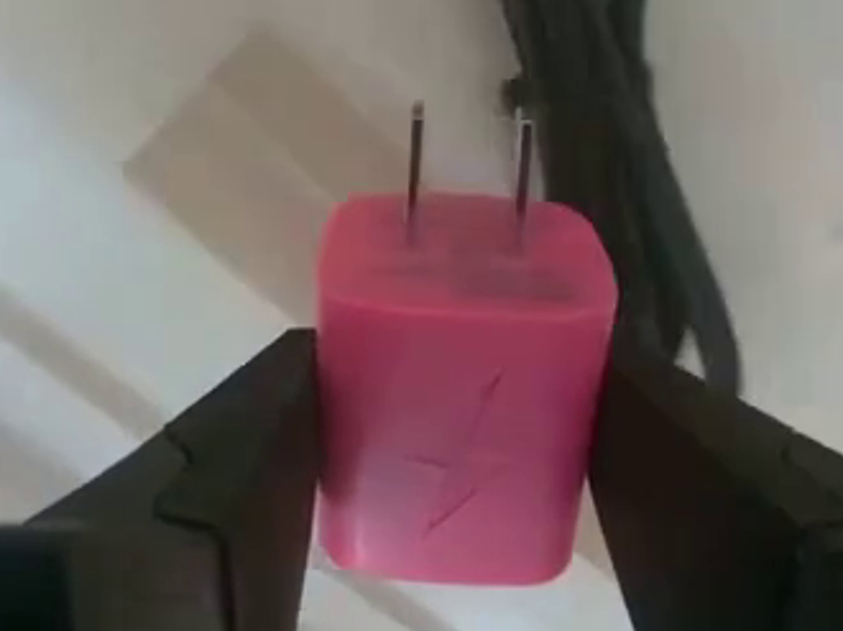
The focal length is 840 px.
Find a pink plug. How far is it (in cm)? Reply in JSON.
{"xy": [466, 287], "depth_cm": 8.8}
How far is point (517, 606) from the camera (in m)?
0.191
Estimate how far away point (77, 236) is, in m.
0.151
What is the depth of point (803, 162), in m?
0.144
